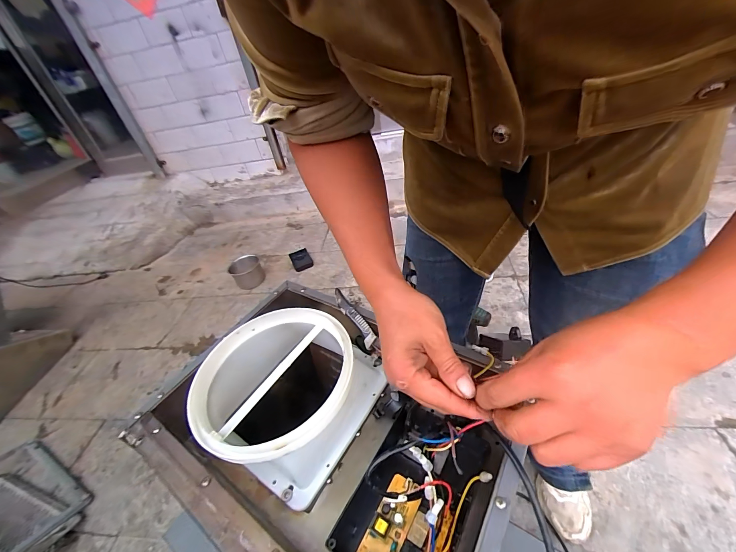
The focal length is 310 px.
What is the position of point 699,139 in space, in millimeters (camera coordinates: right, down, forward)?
(338, -139, 319)

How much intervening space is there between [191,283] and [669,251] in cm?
207.2

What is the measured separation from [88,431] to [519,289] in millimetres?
1842

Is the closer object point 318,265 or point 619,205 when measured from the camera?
point 619,205

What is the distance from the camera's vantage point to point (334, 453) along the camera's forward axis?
38.2 cm

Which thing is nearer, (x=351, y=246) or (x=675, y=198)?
(x=351, y=246)

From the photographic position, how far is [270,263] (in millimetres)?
1640

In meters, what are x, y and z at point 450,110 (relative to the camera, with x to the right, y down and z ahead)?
(0.052, -0.104, 0.196)

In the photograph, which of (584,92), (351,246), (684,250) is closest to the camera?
(584,92)

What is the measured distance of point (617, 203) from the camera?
1.151 ft

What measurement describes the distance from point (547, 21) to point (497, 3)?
0.078 ft

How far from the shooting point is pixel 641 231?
36.4cm

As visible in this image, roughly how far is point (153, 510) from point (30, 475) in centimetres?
73.8

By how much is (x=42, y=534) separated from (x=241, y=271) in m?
1.09

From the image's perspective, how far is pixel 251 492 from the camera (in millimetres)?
377

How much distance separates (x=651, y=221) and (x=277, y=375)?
18.78 inches

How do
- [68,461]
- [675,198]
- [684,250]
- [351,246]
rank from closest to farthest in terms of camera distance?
[351,246] → [675,198] → [684,250] → [68,461]

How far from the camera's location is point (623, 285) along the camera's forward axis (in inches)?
16.09

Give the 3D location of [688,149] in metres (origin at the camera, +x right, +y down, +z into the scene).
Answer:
(0.327, -0.130, 0.319)

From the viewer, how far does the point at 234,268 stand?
1.58m

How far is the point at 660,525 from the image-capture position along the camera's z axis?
67.0cm

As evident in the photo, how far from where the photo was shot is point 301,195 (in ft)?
6.00

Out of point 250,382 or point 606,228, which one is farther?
point 250,382
